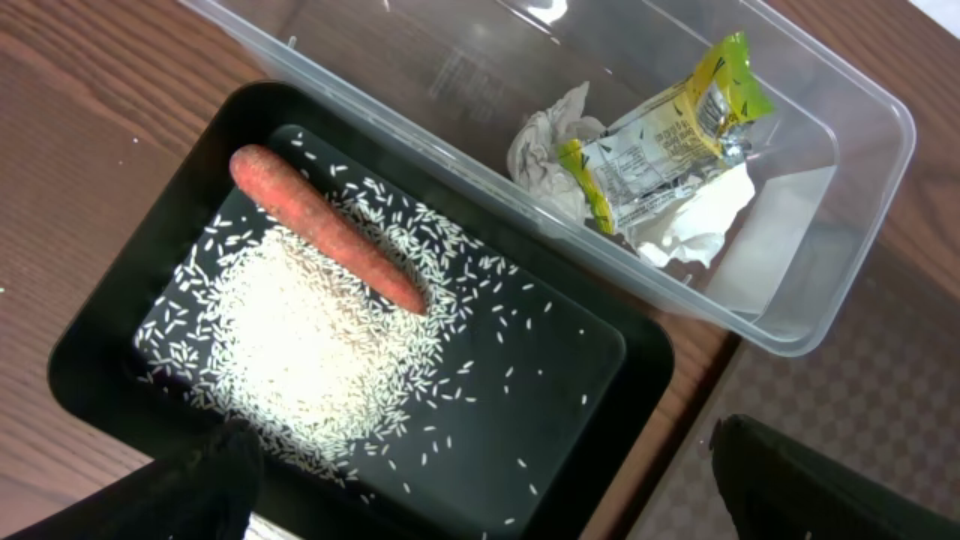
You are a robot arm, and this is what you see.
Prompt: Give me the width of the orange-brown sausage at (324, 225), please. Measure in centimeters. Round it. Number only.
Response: 2

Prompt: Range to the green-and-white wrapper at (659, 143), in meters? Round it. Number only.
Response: 0.26

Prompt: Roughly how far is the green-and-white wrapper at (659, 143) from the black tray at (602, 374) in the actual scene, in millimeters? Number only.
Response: 141

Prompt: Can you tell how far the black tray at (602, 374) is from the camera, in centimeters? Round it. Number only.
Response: 30

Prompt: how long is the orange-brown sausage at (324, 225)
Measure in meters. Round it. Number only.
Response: 0.13

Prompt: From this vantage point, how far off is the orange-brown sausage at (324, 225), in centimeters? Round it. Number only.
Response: 26

